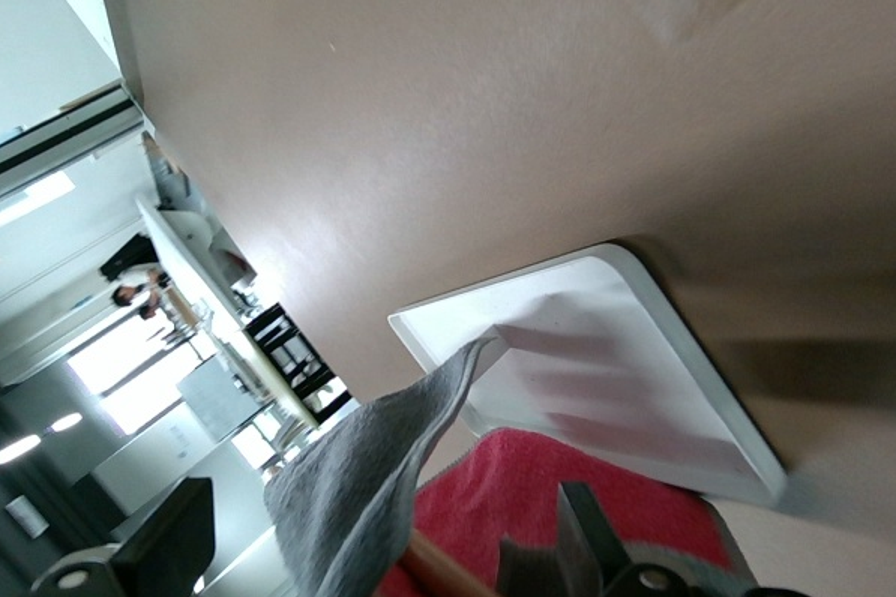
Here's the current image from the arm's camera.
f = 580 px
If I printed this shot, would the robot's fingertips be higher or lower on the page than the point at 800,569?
In the shot, the robot's fingertips appear higher than the point at 800,569.
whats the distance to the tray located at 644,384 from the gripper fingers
I estimate 10.7 centimetres.
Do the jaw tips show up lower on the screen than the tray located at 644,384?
Yes.
